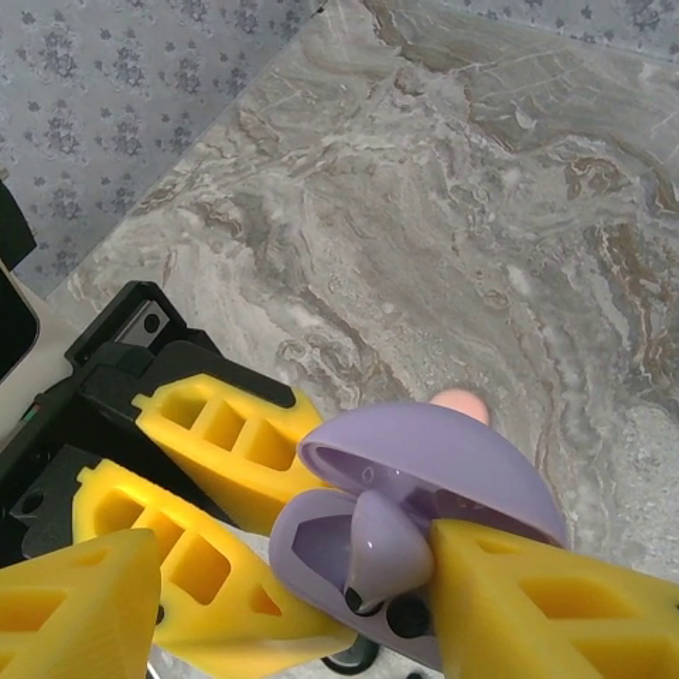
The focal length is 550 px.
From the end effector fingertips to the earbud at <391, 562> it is 1.7cm.
